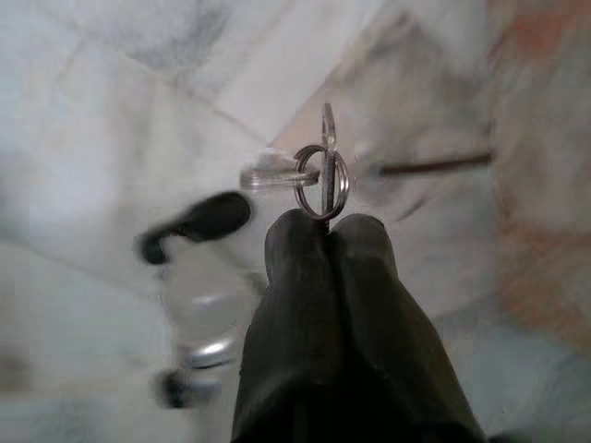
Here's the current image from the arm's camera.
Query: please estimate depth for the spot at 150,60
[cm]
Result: 55.3
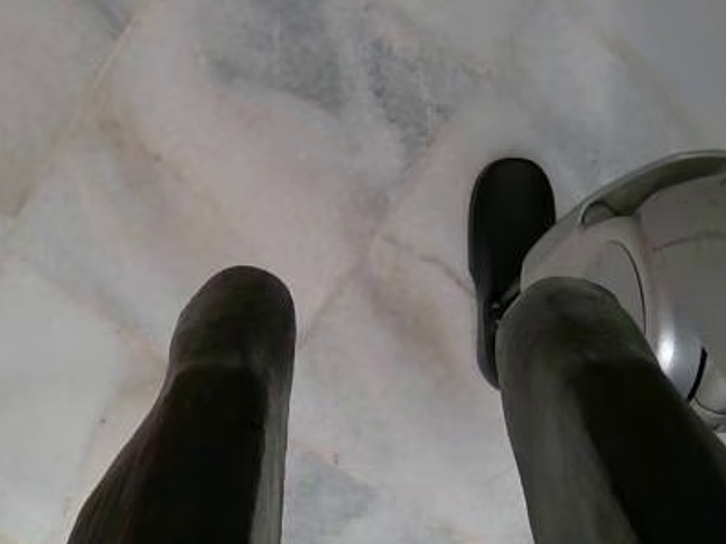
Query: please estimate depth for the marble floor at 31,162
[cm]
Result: 63.9
